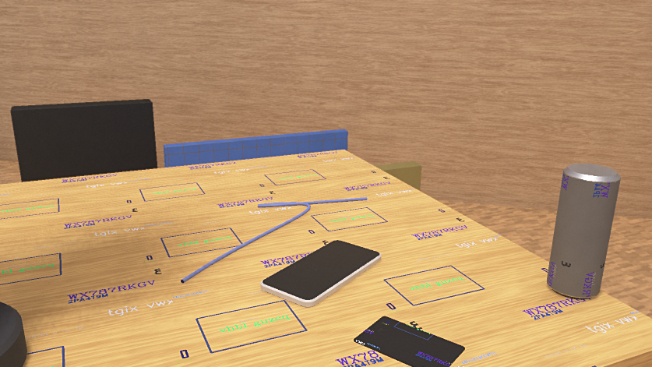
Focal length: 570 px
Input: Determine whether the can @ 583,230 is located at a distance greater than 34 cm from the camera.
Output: yes
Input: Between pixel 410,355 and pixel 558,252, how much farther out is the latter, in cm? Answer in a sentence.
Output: The depth of pixel 558,252 exceeds that of pixel 410,355 by 9.6 cm.
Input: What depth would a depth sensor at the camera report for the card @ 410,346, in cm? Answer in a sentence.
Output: From the viewpoint of this photo, the card @ 410,346 is 51.1 cm away.
